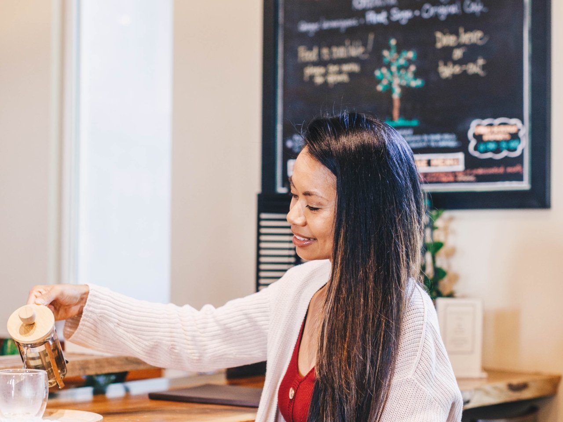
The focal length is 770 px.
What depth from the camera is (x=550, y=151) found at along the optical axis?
236 cm

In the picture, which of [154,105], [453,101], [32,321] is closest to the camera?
[32,321]

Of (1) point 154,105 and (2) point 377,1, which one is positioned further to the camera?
(1) point 154,105

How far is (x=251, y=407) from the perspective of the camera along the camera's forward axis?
6.02 ft

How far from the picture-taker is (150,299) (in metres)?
3.40

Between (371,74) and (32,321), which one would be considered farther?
(371,74)

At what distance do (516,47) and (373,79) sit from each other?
0.48 meters

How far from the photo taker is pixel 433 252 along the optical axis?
2439 millimetres

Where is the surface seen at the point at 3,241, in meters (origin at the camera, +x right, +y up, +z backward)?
(-1.34, -0.15, -3.74)

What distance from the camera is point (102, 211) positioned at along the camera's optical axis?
3549 millimetres

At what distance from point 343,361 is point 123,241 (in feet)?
7.30

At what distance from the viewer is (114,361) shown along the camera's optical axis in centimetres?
193

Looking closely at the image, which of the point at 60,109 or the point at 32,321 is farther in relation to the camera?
the point at 60,109

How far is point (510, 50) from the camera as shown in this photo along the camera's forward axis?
2.44 metres

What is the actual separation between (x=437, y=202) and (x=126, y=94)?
5.45 ft

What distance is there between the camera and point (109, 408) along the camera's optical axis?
1740 mm

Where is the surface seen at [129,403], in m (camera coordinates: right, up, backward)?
(-0.36, -0.46, -1.84)

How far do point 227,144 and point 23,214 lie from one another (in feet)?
4.20

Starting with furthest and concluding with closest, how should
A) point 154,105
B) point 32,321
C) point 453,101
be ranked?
point 154,105
point 453,101
point 32,321

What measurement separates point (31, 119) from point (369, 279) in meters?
2.62

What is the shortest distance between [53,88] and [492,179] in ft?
6.94

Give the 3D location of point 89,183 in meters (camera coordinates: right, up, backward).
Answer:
(-0.89, 0.13, -3.57)

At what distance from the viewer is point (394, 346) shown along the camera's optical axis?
56.0 inches
